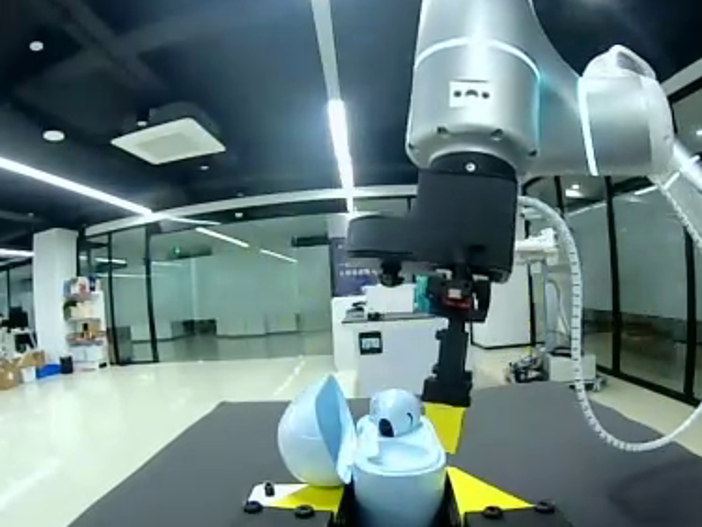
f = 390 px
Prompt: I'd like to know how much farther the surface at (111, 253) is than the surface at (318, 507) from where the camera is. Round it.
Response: 503 cm

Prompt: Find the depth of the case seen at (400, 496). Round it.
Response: 9 cm

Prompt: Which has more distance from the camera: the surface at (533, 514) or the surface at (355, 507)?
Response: The surface at (355, 507)

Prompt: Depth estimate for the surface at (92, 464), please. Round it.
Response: 174 cm

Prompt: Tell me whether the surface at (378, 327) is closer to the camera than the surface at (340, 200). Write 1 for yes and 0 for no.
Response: 1

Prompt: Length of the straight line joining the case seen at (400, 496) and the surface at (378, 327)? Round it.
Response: 249 cm

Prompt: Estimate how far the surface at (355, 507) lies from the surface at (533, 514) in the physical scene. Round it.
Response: 5 cm

